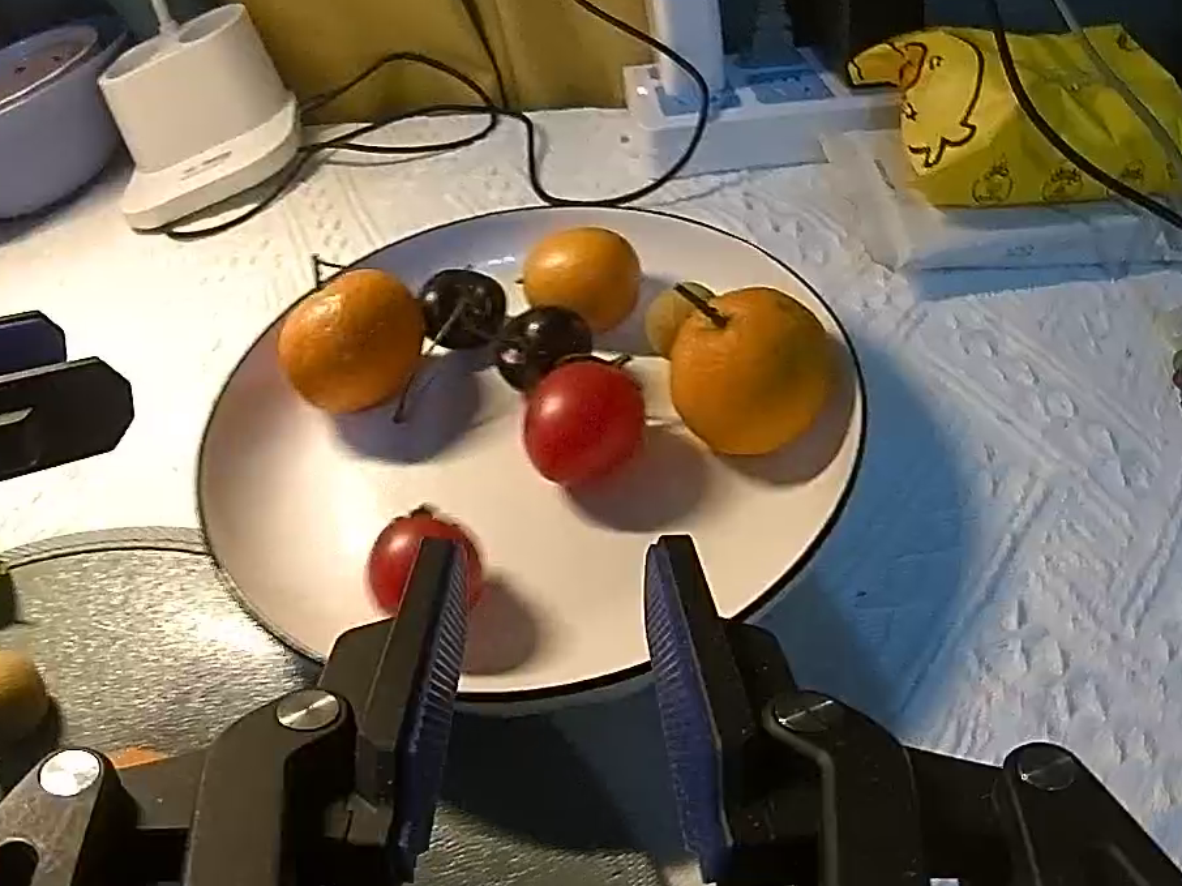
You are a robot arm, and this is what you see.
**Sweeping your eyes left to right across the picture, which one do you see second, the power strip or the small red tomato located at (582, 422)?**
the power strip

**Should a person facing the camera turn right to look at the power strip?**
no

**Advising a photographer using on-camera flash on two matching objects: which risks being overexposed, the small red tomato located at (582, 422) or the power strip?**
the small red tomato

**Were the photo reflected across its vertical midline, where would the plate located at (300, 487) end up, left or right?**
right

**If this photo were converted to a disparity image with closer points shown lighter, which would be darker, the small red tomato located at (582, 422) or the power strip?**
the power strip

